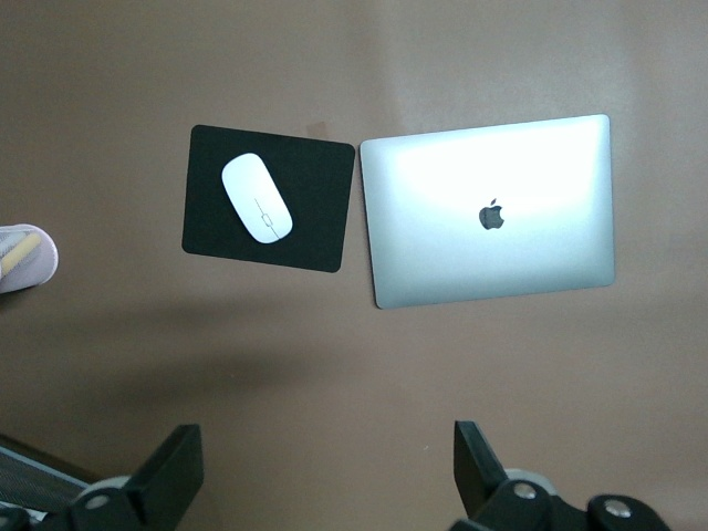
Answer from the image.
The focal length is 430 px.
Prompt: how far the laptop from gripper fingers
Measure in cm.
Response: roughly 42.6 centimetres

